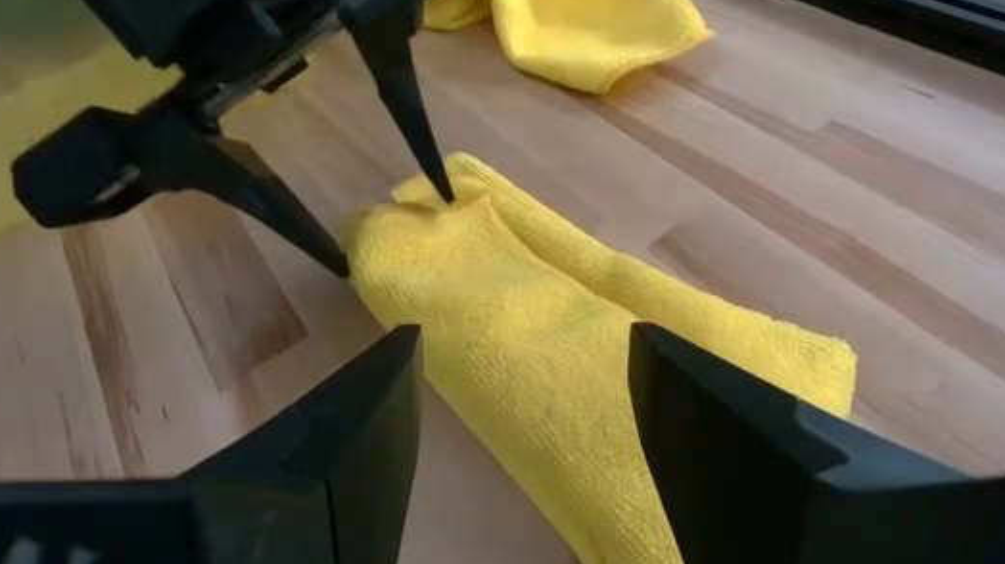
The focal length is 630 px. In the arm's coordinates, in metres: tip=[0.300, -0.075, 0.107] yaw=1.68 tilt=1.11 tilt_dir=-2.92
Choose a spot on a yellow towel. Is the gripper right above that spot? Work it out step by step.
Yellow towel: pixel (482, 269)
Going straight down, the gripper lands at: (584, 531)
Error right in the image ≈ -0.028 m
Error up in the image ≈ 0.100 m
Image right, in the arm's axes = (cos(yaw), sin(yaw)) = (cos(1.68), sin(1.68)) = (-0.109, 0.994)
Image up, in the arm's axes = (-sin(yaw), cos(yaw)) = (-0.994, -0.109)
Move = error right × image right + error up × image up = -0.028 × (-0.109, 0.994) + 0.100 × (-0.994, -0.109) = (-0.096, -0.039) m
New position = tip + move = (0.300, -0.075) + (-0.096, -0.039) = (0.204, -0.114) m
Length of the move = √((-0.096)² + (-0.039)²) = 0.104 m
Lined up (within 0.02 m)? 0.104 ≥ 0.02, so no
